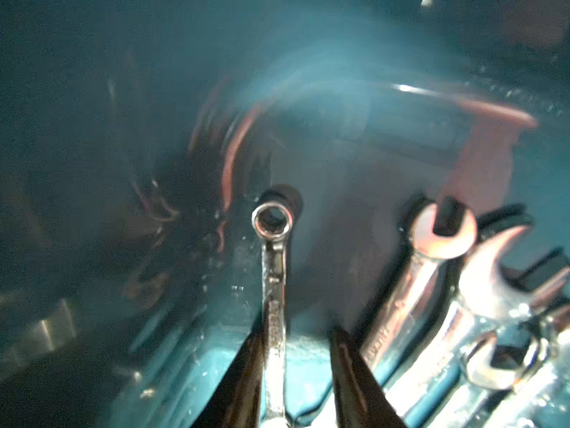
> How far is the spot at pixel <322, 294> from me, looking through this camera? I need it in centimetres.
9 centimetres.
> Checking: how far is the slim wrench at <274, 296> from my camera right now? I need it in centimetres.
9 centimetres.
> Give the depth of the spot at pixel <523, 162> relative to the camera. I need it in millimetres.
67 millimetres.
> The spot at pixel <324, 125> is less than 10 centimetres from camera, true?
Yes.
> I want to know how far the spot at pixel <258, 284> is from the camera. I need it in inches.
3 inches.
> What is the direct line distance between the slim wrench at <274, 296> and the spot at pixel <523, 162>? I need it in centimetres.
9 centimetres.
